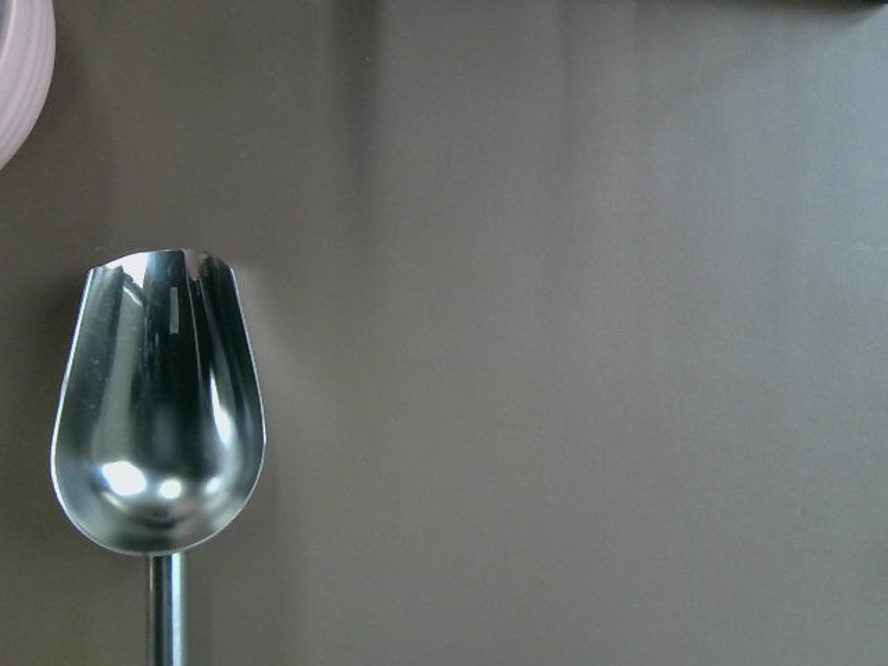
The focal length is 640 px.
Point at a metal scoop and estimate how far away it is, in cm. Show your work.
Location: (158, 415)
Edge pixels: (53, 437), (259, 475)
Size in pixels = √((259 − 53)² + (475 − 437)²) = 209 px
True size ≈ 9.8 cm
Depth = focal length × true size / size in pixels = 640 × 9.8 / 209 = 30.0 cm
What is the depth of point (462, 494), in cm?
36.2
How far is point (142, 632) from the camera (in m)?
0.347
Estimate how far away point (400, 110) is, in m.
0.352
